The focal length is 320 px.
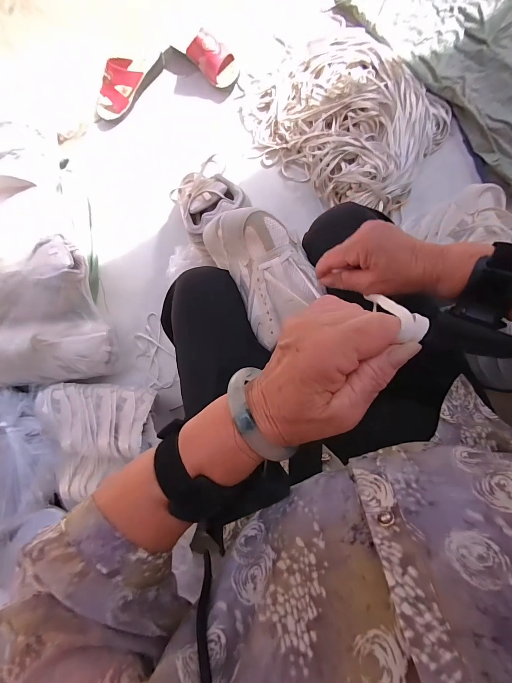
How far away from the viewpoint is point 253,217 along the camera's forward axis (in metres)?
0.39

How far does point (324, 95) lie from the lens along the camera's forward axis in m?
0.73

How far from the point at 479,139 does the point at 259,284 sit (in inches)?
28.56

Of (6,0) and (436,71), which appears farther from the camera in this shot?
(6,0)

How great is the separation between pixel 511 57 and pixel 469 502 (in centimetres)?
106.5

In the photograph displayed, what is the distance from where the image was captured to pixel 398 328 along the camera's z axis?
0.17 meters

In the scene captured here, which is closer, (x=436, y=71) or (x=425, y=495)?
(x=425, y=495)

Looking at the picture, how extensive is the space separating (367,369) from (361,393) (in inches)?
0.54

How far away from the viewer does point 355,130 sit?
724 mm

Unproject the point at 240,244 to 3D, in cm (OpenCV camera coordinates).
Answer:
(-2.1, -12.5, 40.6)

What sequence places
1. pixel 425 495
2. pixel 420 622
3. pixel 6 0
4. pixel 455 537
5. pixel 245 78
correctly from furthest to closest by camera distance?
pixel 6 0, pixel 245 78, pixel 425 495, pixel 455 537, pixel 420 622

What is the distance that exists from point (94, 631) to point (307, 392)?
0.613ft

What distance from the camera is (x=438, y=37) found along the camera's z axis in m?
0.76

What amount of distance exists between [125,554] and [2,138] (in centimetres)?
97.8

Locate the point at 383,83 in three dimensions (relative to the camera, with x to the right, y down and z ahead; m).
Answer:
(0.289, -0.584, 0.716)

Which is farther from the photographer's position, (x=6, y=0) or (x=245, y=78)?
(x=6, y=0)

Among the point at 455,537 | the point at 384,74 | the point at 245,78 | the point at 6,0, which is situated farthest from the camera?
the point at 6,0

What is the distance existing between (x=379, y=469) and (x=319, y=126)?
2.580 ft

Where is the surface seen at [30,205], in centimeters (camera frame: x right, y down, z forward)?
(-57.5, -34.7, 80.1)

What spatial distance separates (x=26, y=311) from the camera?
70.3cm

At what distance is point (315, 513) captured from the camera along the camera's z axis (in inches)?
8.73

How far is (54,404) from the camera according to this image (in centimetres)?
75.4

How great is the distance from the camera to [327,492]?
0.23 metres
